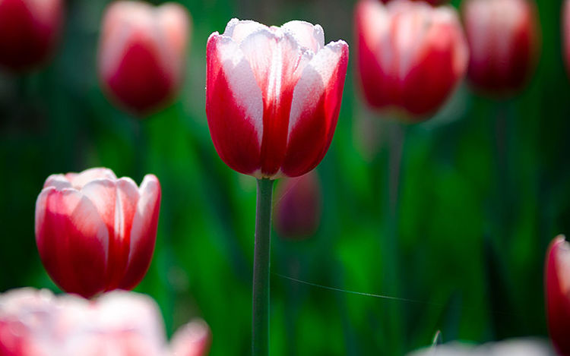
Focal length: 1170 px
So how long's the tulip petal at 274,86?
(A) 3cm
(B) 13cm
(C) 6cm
-> (C)
How wide is the red and white tulip at 273,96, for grasping purposes?
(A) 3cm
(B) 5cm
-> (B)
depth from camera for the blurred stem at 393,229
(A) 59cm
(B) 35cm
-> (A)
